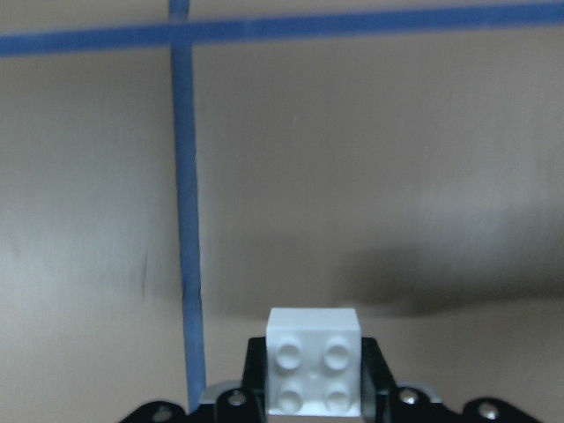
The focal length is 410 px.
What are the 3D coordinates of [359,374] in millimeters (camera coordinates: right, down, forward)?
(26, 58, 144)

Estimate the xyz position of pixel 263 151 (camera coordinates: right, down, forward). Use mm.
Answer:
(-11, -29, 199)

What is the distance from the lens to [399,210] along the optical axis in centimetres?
19.8

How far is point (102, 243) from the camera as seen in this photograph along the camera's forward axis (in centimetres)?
20.7

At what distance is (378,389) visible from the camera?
0.120m

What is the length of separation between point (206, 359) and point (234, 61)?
151 mm

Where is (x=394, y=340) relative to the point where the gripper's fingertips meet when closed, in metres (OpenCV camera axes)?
(0.043, 0.007, 0.045)

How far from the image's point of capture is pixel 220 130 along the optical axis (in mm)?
199

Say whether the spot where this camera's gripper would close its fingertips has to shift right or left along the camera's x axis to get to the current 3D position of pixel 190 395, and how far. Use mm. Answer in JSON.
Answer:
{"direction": "left", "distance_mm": 62}

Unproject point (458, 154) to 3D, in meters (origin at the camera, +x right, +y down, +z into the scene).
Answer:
(0.082, -0.027, 0.194)

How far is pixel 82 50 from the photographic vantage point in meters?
0.197

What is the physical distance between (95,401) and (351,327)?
15.7 centimetres

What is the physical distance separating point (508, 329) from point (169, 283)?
0.171m

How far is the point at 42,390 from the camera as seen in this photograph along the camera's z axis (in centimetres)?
21.8

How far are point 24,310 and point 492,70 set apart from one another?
0.263m

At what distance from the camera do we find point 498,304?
0.200m

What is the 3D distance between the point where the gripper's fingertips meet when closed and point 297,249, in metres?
0.058

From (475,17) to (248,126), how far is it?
0.116 m

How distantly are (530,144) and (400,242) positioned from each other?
76mm

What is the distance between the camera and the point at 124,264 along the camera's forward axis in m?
0.207

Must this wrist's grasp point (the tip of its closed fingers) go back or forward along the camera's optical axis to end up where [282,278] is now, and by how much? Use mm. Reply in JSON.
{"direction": "forward", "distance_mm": 45}

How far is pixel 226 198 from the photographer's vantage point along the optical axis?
0.202 m
